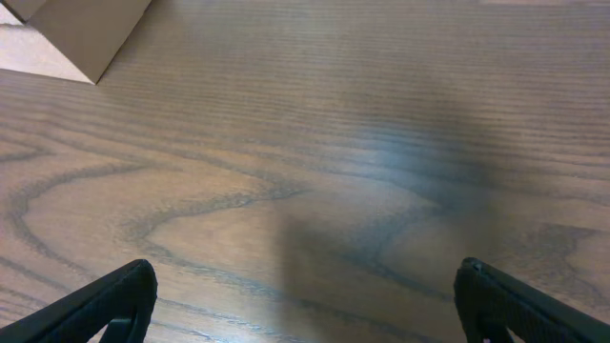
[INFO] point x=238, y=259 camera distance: 18 centimetres
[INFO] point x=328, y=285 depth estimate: 17 centimetres
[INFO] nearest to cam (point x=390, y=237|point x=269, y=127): Point x=390, y=237
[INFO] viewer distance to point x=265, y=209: 19 centimetres
